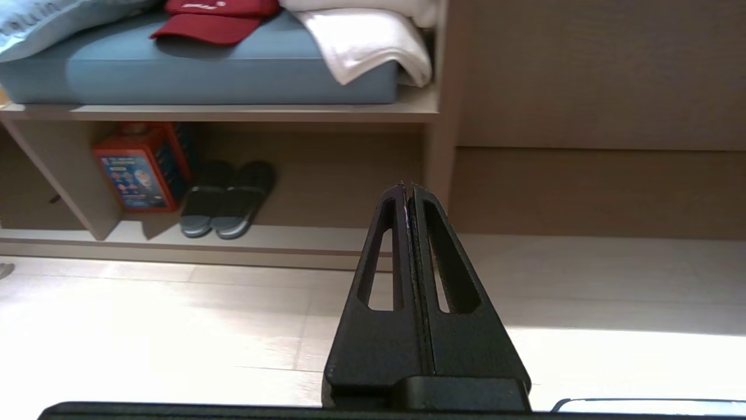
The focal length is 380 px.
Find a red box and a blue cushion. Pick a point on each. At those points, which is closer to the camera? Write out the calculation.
Red box: at (133, 153), depth ≈ 87.7 cm
Blue cushion: at (112, 67), depth ≈ 63.8 cm
Comparison: 63.8 < 87.7
Closer to the camera: blue cushion
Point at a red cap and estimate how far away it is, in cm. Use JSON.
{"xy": [218, 22], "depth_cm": 62.8}
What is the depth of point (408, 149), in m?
1.148
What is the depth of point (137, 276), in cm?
94.3
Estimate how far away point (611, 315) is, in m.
0.818
